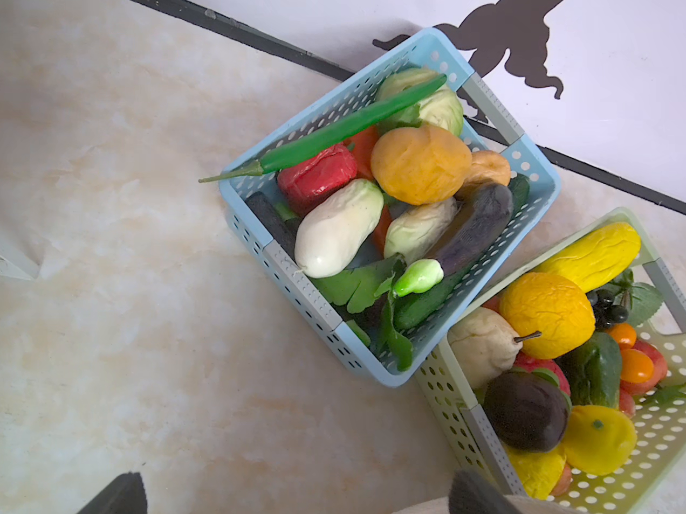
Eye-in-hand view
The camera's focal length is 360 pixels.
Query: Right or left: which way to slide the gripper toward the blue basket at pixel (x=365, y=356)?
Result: right
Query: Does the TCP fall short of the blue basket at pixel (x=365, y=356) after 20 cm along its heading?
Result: no
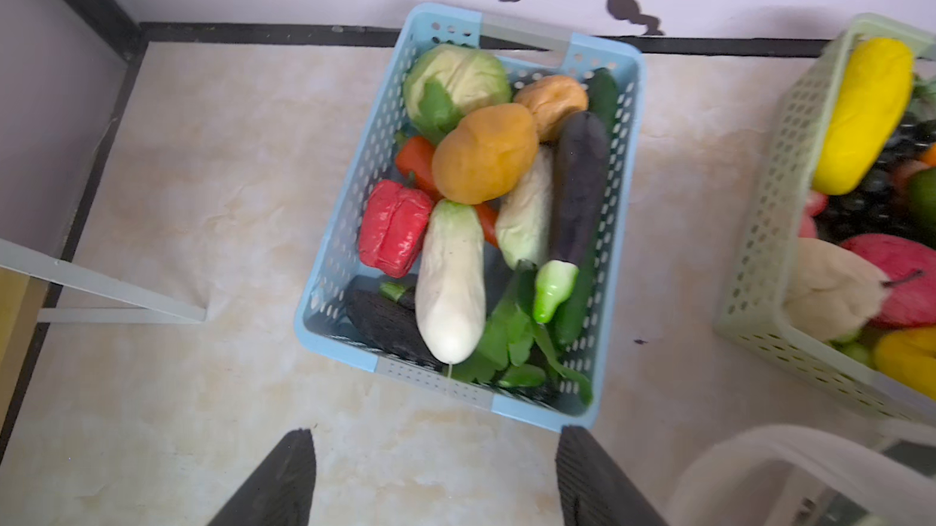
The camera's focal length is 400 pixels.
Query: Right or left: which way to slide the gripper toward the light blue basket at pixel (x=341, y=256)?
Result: left
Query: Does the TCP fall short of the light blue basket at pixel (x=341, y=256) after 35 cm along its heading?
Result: no
